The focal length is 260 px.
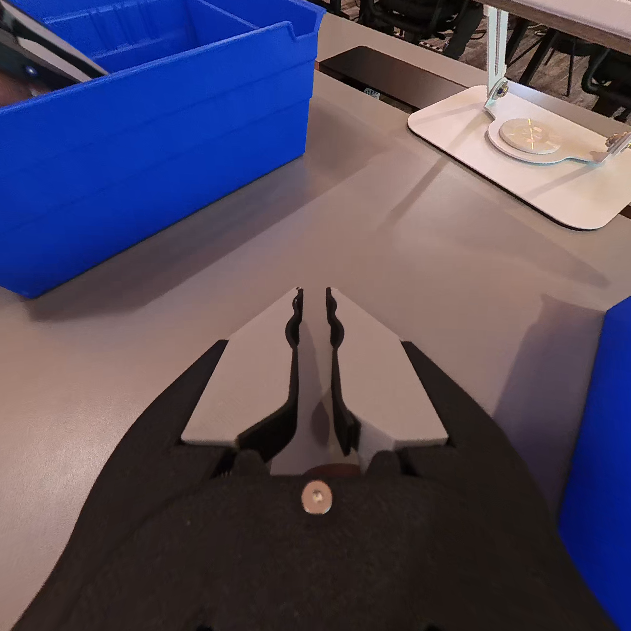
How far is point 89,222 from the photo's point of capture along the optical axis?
17.6cm

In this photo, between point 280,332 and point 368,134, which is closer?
point 280,332

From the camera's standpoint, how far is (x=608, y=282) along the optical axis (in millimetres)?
208

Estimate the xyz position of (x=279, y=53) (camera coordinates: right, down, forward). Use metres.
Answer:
(-0.025, -0.183, 0.185)

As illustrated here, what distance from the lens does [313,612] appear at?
0.123ft

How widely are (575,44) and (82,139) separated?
11.036ft

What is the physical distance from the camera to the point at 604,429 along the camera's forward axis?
14.0 cm

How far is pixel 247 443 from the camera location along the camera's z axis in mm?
64

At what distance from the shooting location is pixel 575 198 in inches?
9.83

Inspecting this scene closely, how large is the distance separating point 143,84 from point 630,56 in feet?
6.246

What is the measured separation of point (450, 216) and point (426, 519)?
25.2cm

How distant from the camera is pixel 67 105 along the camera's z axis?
0.426ft

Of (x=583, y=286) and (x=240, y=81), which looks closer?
(x=240, y=81)

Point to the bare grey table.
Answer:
[392, 266]

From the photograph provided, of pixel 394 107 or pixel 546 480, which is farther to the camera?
pixel 394 107

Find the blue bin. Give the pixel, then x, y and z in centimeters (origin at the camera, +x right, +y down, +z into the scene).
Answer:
(153, 153), at (-10.6, -10.6, 17.4)

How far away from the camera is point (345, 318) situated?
10.7 centimetres

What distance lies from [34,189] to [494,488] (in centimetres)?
23.4

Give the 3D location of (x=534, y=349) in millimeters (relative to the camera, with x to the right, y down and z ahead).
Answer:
(149, 23, 181)
